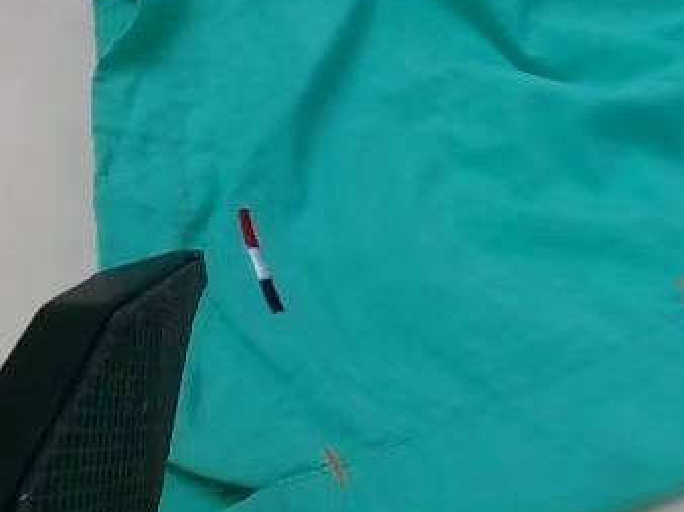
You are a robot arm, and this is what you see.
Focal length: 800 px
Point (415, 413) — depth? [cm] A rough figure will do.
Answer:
approx. 20 centimetres
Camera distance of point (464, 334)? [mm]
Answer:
approx. 214 millimetres
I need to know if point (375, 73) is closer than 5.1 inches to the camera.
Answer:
no
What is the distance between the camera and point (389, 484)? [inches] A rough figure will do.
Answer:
approx. 7 inches
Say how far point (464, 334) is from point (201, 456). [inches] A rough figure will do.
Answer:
approx. 3 inches
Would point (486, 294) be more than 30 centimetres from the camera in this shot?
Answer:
no
